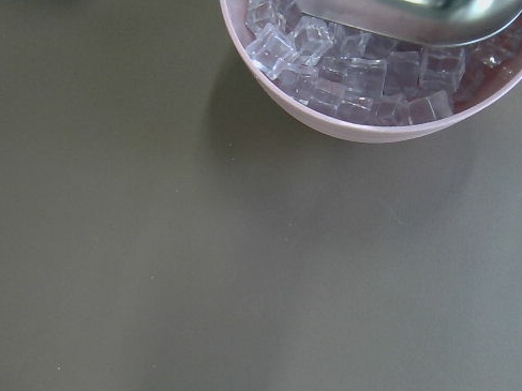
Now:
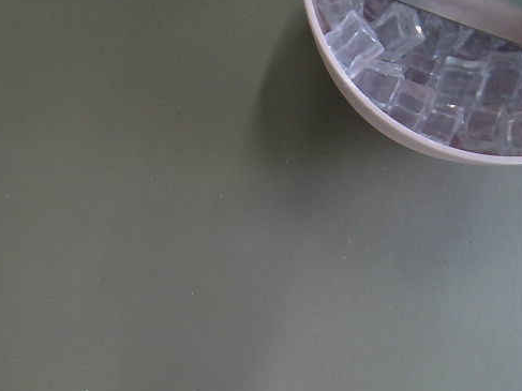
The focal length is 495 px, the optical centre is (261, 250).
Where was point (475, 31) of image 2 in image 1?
[373, 35]
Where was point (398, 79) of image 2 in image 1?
[312, 78]
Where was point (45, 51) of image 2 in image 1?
[29, 79]
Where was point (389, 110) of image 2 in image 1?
[307, 103]
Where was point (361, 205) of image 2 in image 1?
[299, 193]
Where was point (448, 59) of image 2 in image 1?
[354, 59]
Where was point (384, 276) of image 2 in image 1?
[321, 255]
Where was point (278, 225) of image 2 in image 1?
[226, 214]
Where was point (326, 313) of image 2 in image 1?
[271, 289]
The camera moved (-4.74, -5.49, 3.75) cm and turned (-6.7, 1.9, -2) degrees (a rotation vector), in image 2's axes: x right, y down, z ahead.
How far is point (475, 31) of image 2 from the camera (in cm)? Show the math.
Same point in image 1: (373, 35)
Lens distortion: small
Without the rotation = (373, 35) rotated by (6.7, -1.9, 2) degrees = (371, -32)
Shift in x = 371 - 475 = -104 px
Pixels from centre = 371 - 261 = 110 px
Depth = (focal length * move right - pixels from centre * move ahead) / shift = (495 * (-4.74) - 110 * 3.75) / (-104) = (-2346.3 - 412.5) / (-104) = -2758.8 / (-104) = 26.5 cm
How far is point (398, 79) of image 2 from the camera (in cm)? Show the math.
Same point in image 1: (312, 78)
Lens distortion: small
Without the rotation = (312, 78) rotated by (6.7, -1.9, 2) degrees = (305, 12)
Shift in x = 305 - 398 = -93 px
Pixels from centre = 305 - 261 = 44 px
Depth = (focal length * move right - pixels from centre * move ahead) / shift = (495 * (-4.74) - 44 * 3.75) / (-93) = (-2346.3 - 165) / (-93) = -2511.3 / (-93) = 27.0 cm
